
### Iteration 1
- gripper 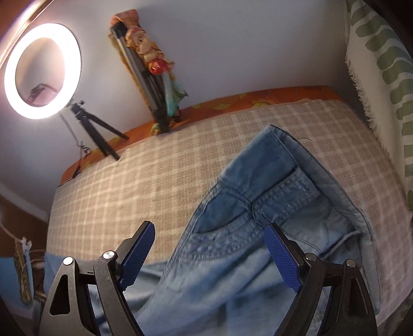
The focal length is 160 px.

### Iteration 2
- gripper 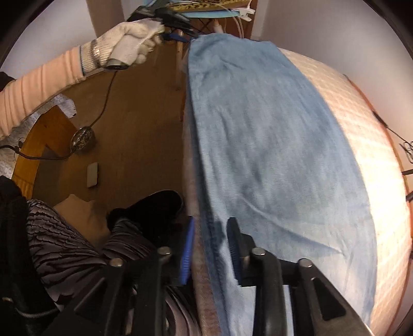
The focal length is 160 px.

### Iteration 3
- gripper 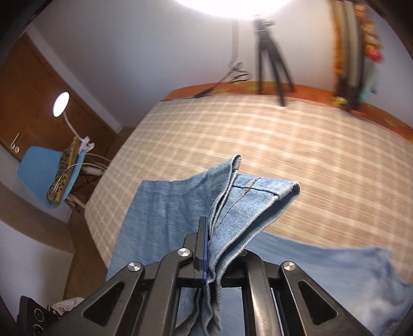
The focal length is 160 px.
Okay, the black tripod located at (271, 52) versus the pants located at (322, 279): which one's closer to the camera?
the pants

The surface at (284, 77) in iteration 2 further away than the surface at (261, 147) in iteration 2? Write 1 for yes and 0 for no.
1

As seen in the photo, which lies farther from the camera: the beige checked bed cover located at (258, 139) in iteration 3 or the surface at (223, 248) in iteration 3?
the beige checked bed cover located at (258, 139) in iteration 3

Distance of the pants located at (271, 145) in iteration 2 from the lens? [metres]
roughly 0.165 m

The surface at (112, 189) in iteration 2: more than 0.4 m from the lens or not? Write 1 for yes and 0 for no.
1

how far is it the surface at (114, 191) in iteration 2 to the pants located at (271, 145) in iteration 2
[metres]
roughly 0.639 m

